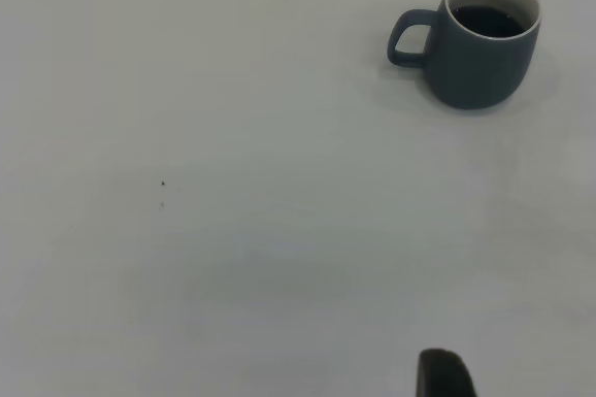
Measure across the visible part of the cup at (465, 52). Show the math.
True size ≈ 12.9 cm
Edge pixels: (388, 52), (532, 52)
Apparent size = 532 - 388 = 144 px
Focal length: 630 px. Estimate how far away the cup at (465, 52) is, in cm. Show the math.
Depth = focal length × true size / apparent size = 630 × 12.9 / 144 = 56.4 cm
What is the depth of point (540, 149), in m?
0.561
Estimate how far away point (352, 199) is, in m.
0.538
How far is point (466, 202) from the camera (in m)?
0.537
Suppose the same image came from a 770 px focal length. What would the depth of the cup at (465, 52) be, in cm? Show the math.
Depth = focal length × true size / apparent size = 770 × 12.9 / 144 = 69.0 cm
